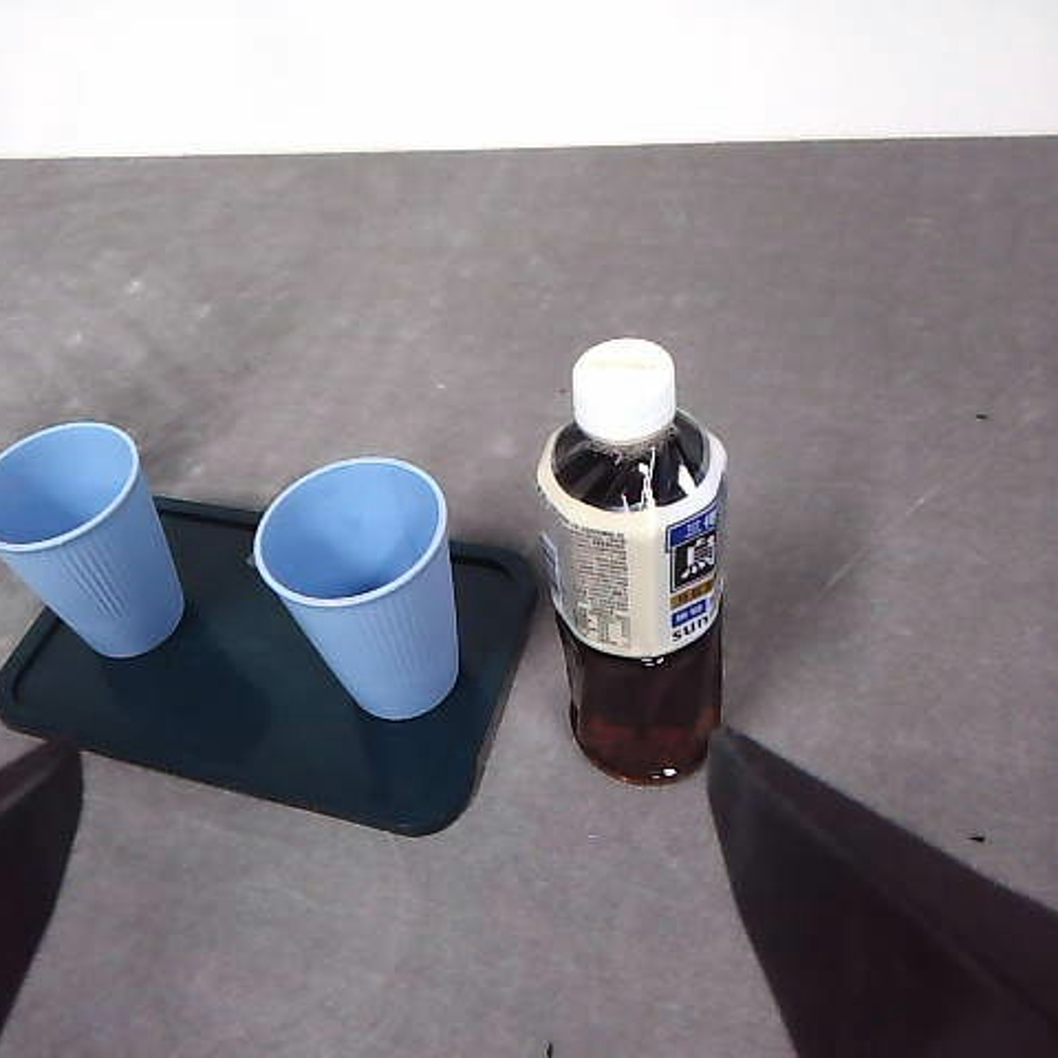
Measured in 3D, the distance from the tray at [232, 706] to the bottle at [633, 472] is ten inches.
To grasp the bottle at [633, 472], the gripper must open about two inches.
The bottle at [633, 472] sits twelve inches from the camera.
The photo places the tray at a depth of twenty inches.
